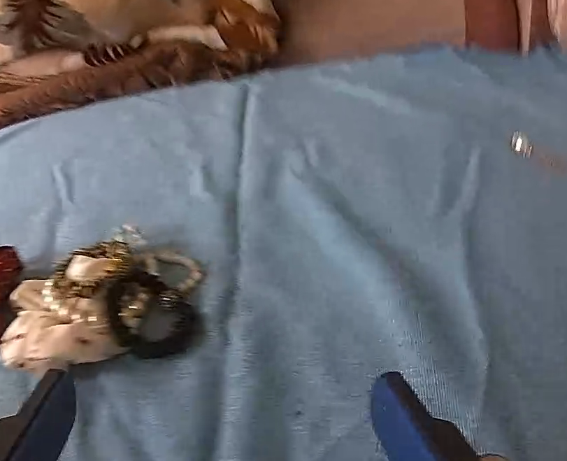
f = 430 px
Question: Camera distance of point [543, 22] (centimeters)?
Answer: Roughly 48.6 cm

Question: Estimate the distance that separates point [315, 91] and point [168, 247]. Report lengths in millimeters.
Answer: Roughly 248 mm

